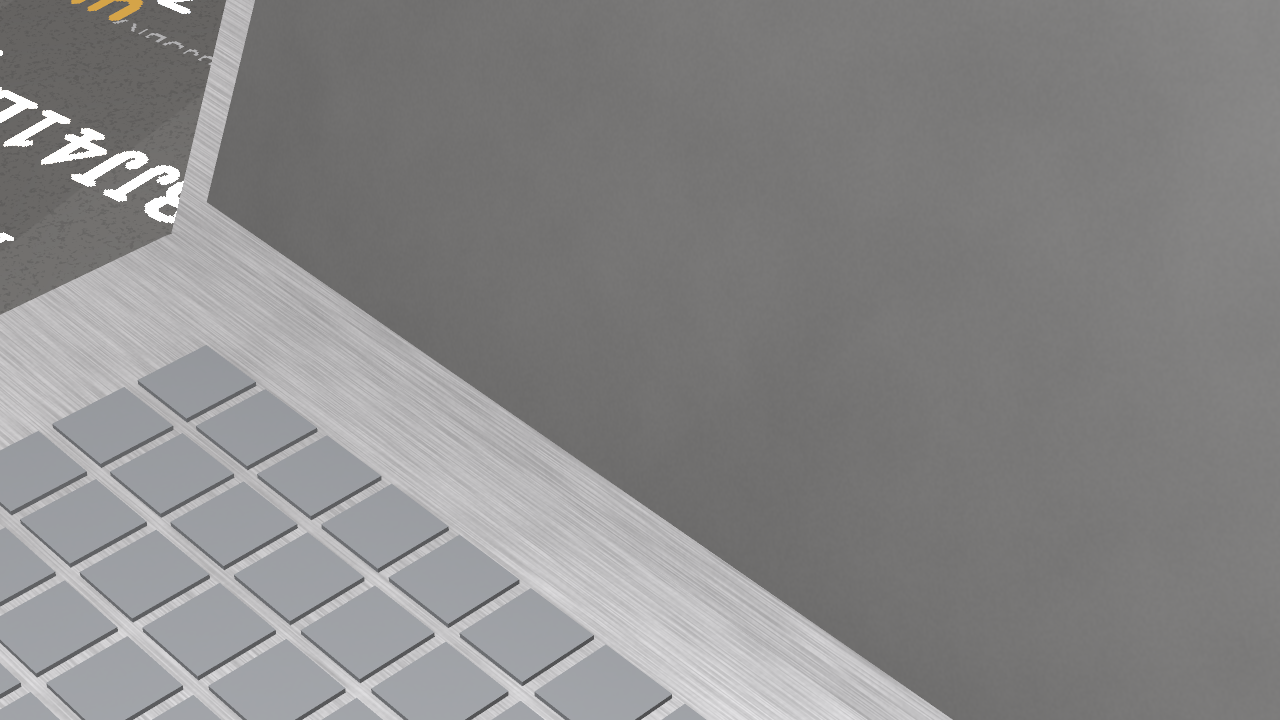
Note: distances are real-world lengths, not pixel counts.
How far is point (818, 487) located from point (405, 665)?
0.246ft

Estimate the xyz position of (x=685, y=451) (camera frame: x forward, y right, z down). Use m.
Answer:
(0.428, 0.008, 0.016)

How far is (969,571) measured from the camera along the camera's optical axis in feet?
1.280

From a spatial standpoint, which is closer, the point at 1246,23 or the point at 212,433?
the point at 1246,23

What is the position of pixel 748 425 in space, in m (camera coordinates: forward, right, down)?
(0.418, 0.018, 0.011)

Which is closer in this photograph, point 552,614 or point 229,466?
point 552,614

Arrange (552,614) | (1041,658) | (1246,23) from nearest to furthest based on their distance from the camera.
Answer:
(1246,23) < (1041,658) < (552,614)

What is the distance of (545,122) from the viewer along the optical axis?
0.444 m

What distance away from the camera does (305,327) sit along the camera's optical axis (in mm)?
491

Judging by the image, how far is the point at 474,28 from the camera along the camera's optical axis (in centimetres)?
45.4

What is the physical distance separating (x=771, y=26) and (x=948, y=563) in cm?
9.2

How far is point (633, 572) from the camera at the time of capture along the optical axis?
1.426 ft

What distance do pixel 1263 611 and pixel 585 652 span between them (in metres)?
0.117

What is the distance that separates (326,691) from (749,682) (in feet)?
0.228

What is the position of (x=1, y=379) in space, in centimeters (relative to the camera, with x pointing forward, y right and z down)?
(47.8, -12.2, 0.4)

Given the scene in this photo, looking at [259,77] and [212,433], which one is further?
[259,77]

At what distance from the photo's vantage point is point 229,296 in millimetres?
499

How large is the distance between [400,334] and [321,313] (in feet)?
0.077

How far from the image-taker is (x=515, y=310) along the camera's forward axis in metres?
0.453

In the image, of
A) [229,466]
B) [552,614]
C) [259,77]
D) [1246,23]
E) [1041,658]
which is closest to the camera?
[1246,23]

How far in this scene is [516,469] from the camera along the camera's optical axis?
1.498ft

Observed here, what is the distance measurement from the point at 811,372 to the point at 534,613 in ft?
0.210

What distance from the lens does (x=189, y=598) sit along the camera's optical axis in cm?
43.0
